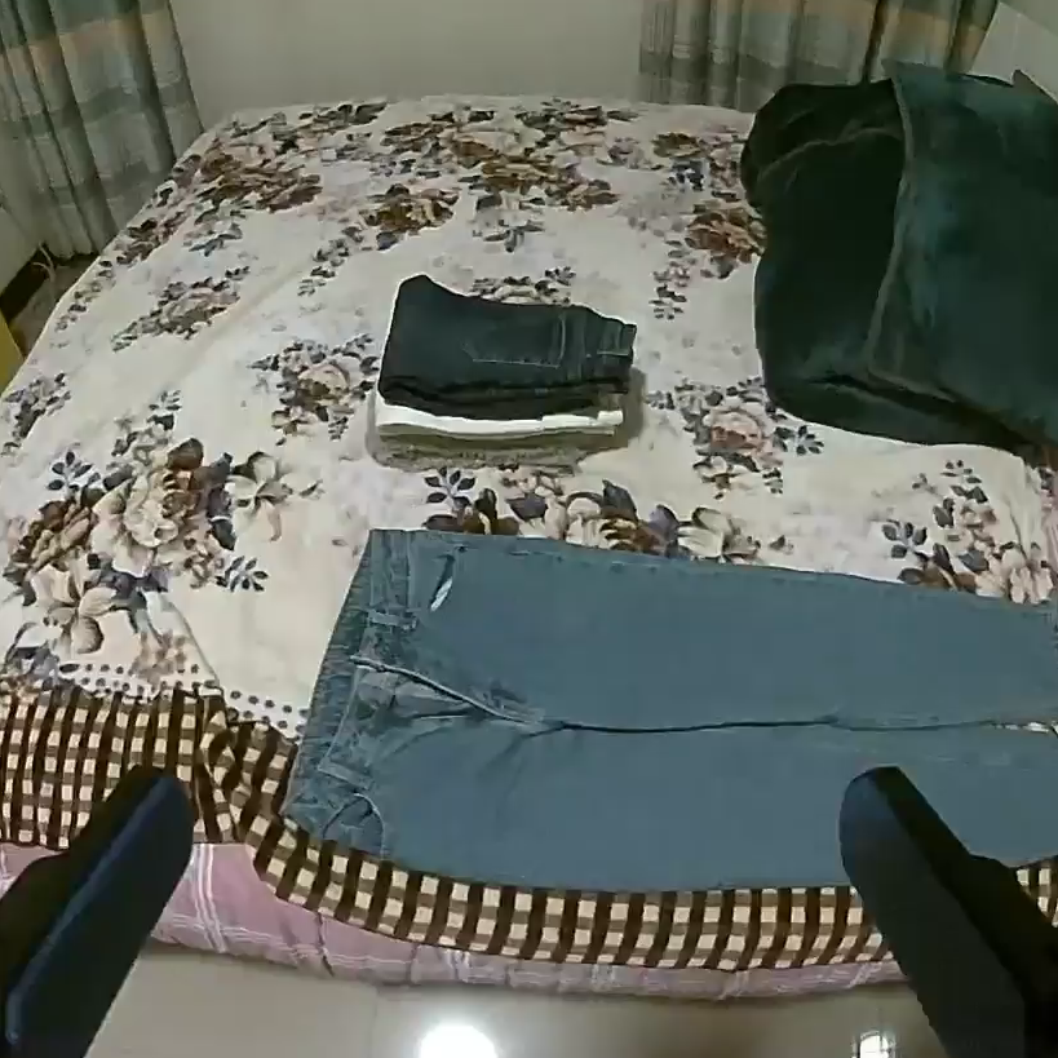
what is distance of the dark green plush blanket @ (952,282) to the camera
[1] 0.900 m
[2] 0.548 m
1
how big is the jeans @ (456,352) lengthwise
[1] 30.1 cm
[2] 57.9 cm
1
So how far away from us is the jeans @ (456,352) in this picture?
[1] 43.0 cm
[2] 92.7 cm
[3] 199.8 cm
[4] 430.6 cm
2
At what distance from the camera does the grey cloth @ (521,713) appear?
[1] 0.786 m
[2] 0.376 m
1
